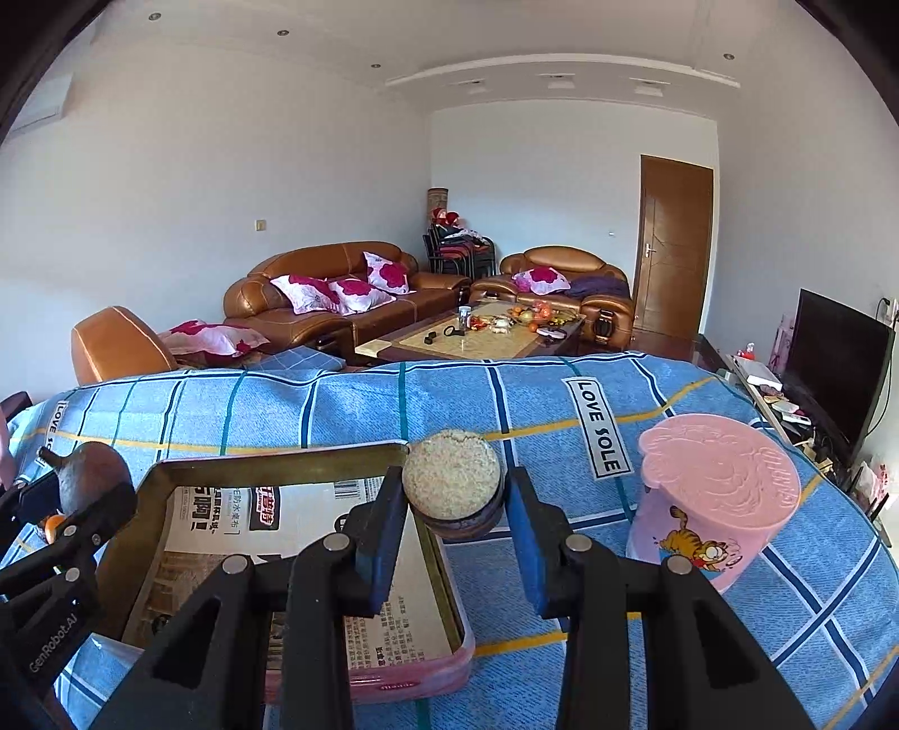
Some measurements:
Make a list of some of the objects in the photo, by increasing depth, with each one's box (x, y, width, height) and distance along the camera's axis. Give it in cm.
pink plastic canister: [627, 414, 174, 178], 12.4 cm
newspaper: [123, 477, 329, 193], 18.5 cm
pink floral pillow: [160, 320, 110, 44], 116.7 cm
wooden coffee table: [356, 302, 227, 61], 152.5 cm
brown leather sofa: [223, 241, 247, 108], 197.2 cm
pink floral pillow: [271, 275, 68, 39], 200.3 cm
pink floral pillow: [329, 277, 67, 38], 231.0 cm
brown leather sofa: [470, 245, 165, 105], 274.7 cm
pink floral pillow: [364, 252, 46, 42], 284.7 cm
pink floral pillow: [512, 266, 59, 30], 309.5 cm
brown wooden door: [634, 156, 80, 183], 327.0 cm

